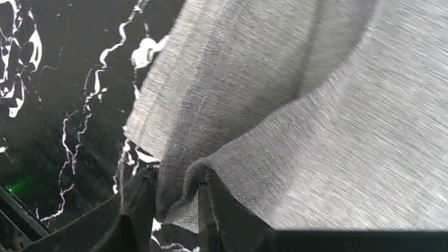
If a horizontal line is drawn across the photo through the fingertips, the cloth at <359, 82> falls above it.
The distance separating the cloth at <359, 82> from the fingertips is 8.9 centimeters.
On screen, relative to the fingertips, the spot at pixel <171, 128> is higher.
